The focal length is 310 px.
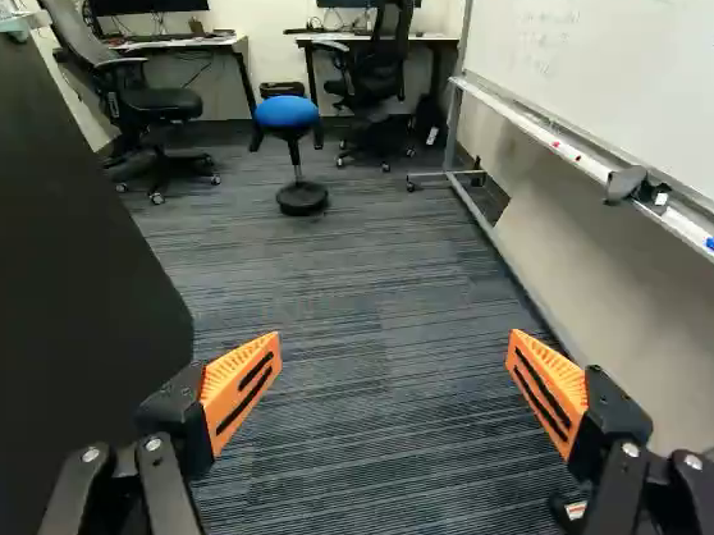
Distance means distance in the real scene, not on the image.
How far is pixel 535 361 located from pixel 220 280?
1.57 m

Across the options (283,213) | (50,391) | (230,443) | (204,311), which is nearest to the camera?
(50,391)

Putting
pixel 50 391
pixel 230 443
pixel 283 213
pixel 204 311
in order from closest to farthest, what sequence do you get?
pixel 50 391 → pixel 230 443 → pixel 204 311 → pixel 283 213

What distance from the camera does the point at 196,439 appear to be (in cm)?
12.1

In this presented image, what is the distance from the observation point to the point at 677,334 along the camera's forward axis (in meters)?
0.73

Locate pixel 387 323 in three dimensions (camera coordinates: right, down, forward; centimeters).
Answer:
(12.8, 23.5, 127.4)

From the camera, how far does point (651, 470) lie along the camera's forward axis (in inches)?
3.50

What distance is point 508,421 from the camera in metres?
0.94

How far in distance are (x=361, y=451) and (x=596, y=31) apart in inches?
53.93

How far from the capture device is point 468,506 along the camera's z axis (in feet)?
2.62

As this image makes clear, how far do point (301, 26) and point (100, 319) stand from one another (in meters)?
2.88

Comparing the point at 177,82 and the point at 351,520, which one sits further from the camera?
the point at 177,82

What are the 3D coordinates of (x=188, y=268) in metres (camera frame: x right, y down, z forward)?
(-0.835, 0.004, 1.603)

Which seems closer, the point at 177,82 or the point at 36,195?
the point at 36,195

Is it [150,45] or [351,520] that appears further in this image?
[150,45]

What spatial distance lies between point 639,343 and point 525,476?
21.05 inches

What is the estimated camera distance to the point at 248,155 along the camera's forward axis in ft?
8.71

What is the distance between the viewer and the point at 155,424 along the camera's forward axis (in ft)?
0.38

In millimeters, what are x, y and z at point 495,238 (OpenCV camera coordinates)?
(709, -148, 1493)

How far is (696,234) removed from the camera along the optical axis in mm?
540

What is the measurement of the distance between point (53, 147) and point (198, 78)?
105.64 inches

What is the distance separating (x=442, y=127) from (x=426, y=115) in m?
0.20

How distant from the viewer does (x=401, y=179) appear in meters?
2.24
